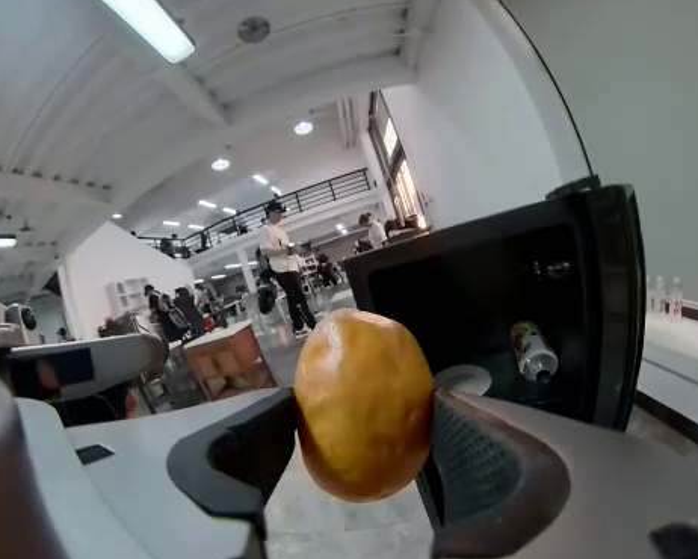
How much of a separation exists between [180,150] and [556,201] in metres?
3.127

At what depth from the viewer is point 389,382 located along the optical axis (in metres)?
0.084

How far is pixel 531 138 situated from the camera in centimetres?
98.0

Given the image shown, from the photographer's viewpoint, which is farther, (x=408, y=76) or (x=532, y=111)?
(x=408, y=76)

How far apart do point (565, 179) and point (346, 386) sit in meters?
1.483

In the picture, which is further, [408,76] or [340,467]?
[408,76]

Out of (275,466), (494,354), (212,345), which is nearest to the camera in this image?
(275,466)

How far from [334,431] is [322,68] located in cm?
294.4

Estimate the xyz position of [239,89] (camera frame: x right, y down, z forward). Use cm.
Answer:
(-111.2, -187.4, 177.2)

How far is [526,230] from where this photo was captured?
272 millimetres

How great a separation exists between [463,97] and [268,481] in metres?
2.254

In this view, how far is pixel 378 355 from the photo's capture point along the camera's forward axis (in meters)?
0.087

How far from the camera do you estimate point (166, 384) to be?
2.449 metres

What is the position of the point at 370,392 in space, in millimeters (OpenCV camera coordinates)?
(8, 42, 81)

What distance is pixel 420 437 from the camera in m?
0.083

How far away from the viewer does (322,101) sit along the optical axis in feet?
6.915

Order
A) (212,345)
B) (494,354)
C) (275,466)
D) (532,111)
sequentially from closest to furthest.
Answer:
1. (275,466)
2. (494,354)
3. (532,111)
4. (212,345)

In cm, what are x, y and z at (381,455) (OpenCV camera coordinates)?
(1.2, 6.9, 7.7)

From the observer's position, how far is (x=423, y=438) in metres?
0.084

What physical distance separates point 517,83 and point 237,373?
10.146 ft

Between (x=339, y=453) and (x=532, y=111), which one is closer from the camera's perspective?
(x=339, y=453)

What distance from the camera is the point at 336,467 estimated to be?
0.078 meters

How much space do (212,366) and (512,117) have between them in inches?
123.68
